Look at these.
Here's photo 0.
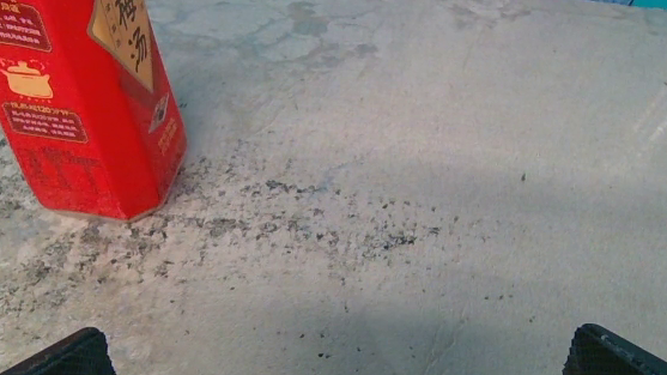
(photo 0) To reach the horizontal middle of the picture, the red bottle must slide right.
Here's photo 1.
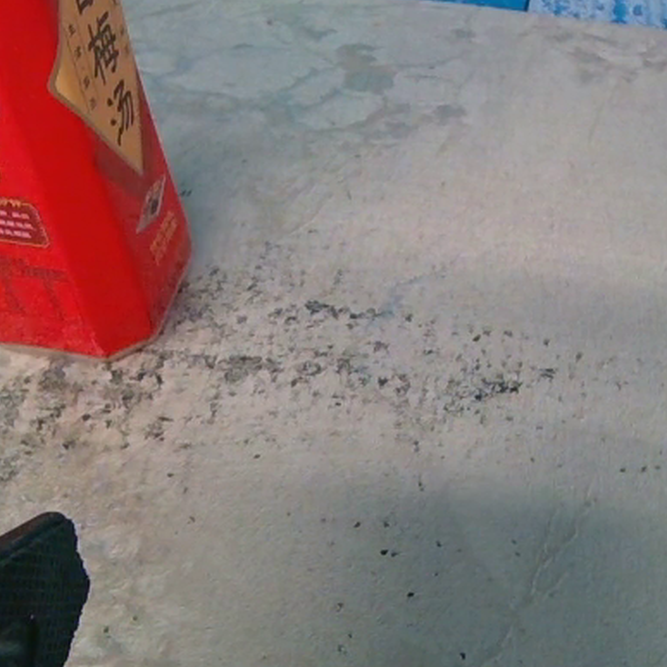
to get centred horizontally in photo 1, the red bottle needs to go right.
